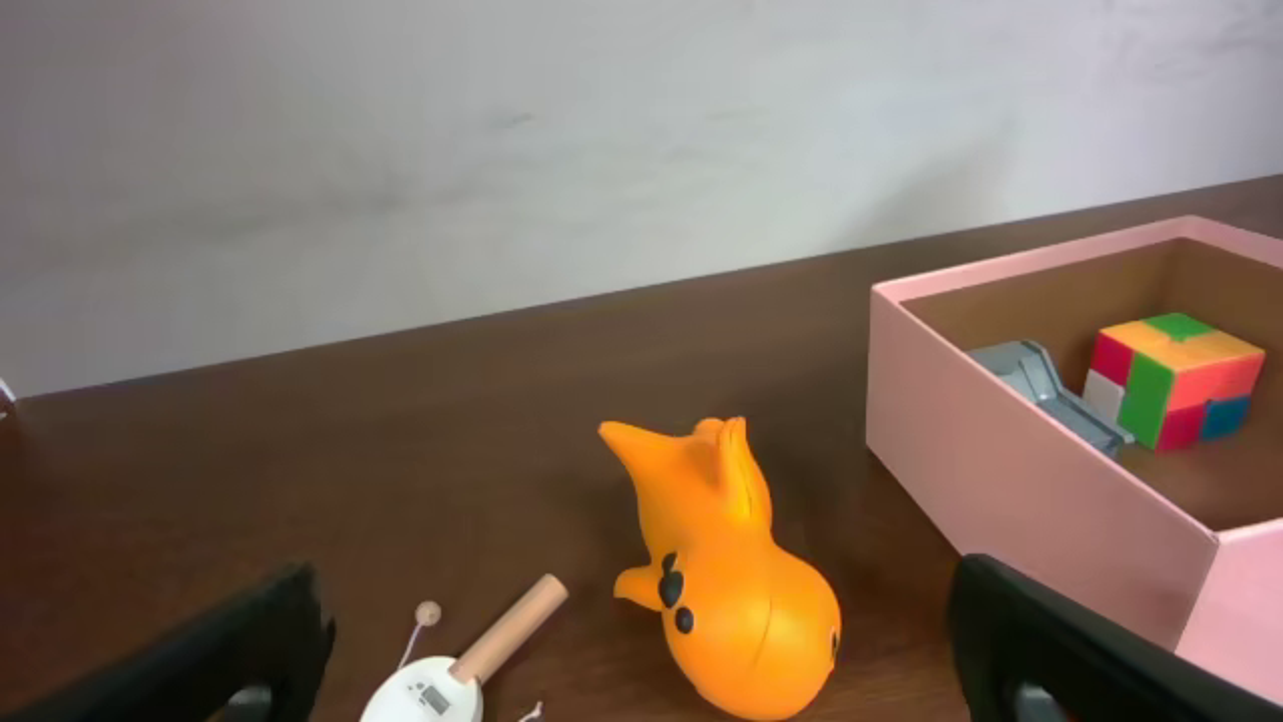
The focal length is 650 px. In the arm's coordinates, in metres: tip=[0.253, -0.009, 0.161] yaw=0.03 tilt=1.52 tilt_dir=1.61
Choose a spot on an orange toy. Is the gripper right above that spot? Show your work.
Orange toy: at (742, 598)
Where the gripper would land: below the picture
Gap right in the picture: about 0.021 m
Gap up in the picture: about 0.089 m
Picture right, in the arm's axes = (cos(yaw), sin(yaw)) = (cos(0.03), sin(0.03)) = (1.000, 0.030)
Picture up, in the arm's axes = (-sin(yaw), cos(yaw)) = (-0.030, 1.000)
Move = gap right * picture right + gap up * picture up = 0.021 * (1.000, 0.030) + 0.089 * (-0.030, 1.000) = (0.018, 0.090) m
Goal = tip + move = (0.253, -0.009) + (0.018, 0.090) = (0.271, 0.081) m
Length of the move = sqrt(0.018^2 + 0.090^2) = 0.092 m
Lined up (within 0.02 m)? 0.092 >= 0.02, so no
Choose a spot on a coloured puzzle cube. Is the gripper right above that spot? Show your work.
Coloured puzzle cube: at (1173, 372)
Where the gripper would land: below the picture
Gap right in the picture: about 0.249 m
Gap up in the picture: about 0.209 m
Picture right, in the arm's axes = (cos(yaw), sin(yaw)) = (cos(0.03), sin(0.03)) = (1.000, 0.030)
Picture up, in the arm's axes = (-sin(yaw), cos(yaw)) = (-0.030, 1.000)
Move = gap right * picture right + gap up * picture up = 0.249 * (1.000, 0.030) + 0.209 * (-0.030, 1.000) = (0.243, 0.216) m
Goal = tip + move = (0.253, -0.009) + (0.243, 0.216) = (0.496, 0.207) m
Length of the move = sqrt(0.243^2 + 0.216^2) = 0.325 m
Lined up (within 0.02 m)? 0.325 >= 0.02, so no
